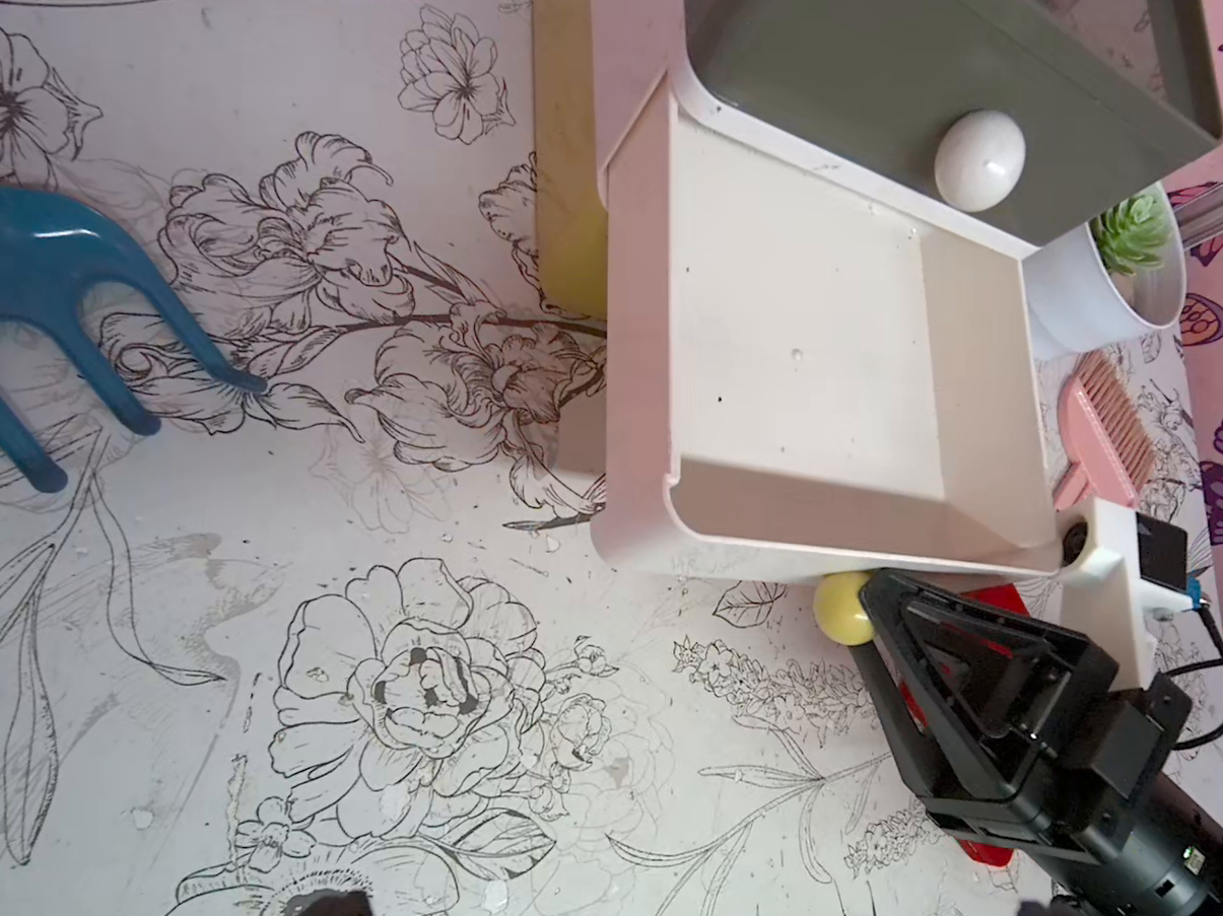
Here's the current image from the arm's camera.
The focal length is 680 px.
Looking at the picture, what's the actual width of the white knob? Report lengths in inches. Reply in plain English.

About 1.1 inches across.

